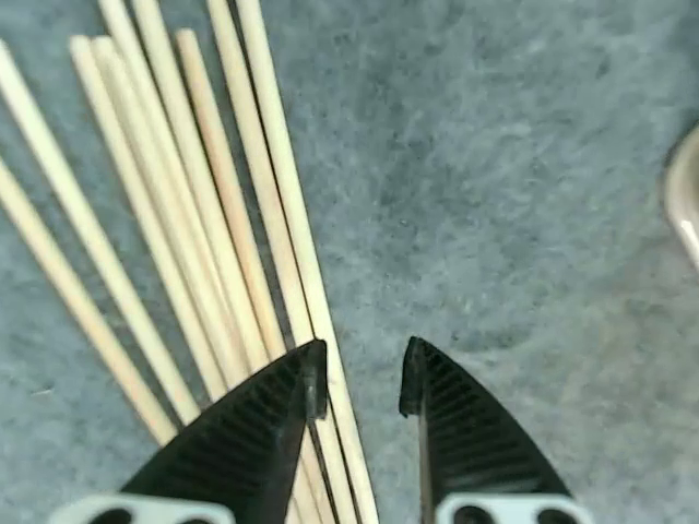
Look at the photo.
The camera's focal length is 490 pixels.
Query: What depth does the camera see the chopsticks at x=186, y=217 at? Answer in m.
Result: 0.137 meters
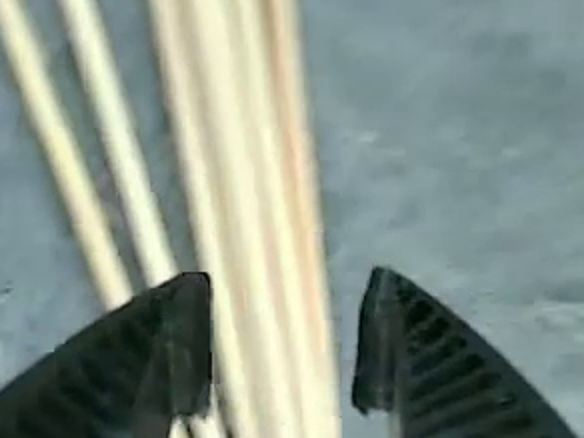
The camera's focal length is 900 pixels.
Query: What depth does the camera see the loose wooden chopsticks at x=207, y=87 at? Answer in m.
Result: 0.201 meters
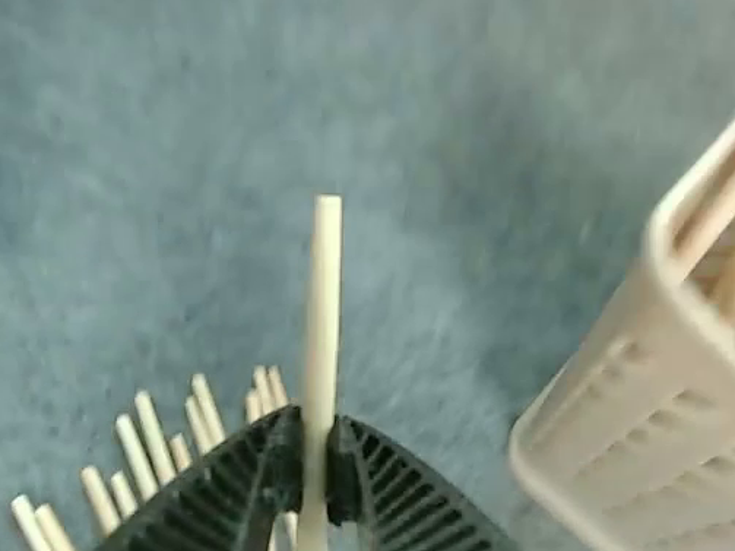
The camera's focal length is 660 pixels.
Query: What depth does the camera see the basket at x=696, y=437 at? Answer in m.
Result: 0.149 meters
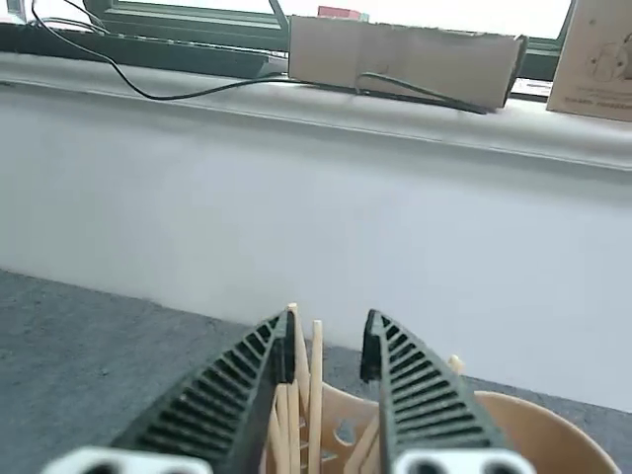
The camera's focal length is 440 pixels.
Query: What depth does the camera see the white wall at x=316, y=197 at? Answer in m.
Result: 0.441 meters
